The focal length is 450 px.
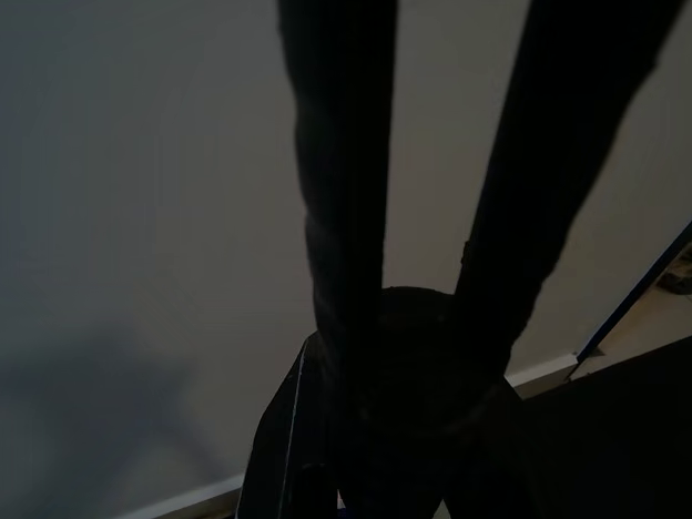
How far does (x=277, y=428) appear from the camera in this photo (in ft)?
0.237

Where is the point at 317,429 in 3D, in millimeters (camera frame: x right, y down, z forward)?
(-4, 27, 70)

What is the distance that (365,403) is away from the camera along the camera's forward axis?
0.210 feet

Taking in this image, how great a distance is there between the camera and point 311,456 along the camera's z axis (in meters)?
0.066

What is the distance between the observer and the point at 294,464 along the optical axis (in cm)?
6.5

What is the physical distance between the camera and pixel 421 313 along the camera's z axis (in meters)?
0.071

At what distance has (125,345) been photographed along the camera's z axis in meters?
0.303

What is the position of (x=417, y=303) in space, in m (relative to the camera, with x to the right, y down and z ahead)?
(0.012, 0.007, 0.074)

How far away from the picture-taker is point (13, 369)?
28.2 cm

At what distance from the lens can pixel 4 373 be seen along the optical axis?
0.921 ft

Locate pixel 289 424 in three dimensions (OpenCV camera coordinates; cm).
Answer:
(-0.9, 2.6, 7.2)

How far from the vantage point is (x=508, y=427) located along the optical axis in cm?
7.0
